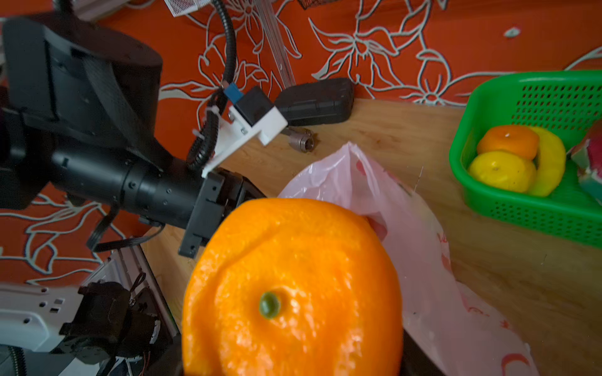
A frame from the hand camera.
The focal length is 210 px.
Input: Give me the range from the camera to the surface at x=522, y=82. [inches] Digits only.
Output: 14.3
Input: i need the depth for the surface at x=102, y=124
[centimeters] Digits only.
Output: 15.1
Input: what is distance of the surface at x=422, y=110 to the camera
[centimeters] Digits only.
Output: 53.6
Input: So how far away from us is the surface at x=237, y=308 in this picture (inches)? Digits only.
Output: 2.4
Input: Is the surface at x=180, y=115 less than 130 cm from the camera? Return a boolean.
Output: true
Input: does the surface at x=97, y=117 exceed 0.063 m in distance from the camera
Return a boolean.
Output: true
